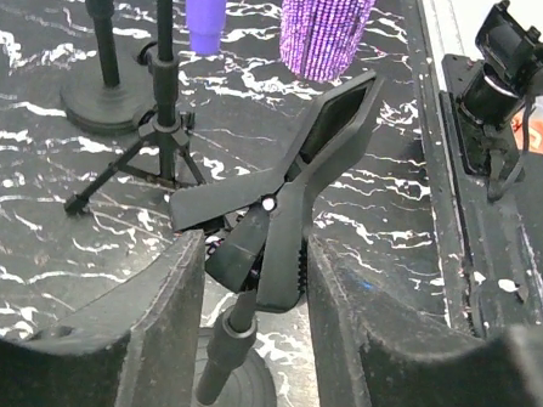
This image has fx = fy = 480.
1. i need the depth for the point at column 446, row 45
The depth is 661 mm.
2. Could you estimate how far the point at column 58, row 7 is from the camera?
Roughly 574 mm.
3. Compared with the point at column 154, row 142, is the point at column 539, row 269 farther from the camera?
yes
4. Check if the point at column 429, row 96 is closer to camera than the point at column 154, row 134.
no
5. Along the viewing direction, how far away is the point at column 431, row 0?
That's 712 mm.
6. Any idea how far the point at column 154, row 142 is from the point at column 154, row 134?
My estimate is 11 mm.
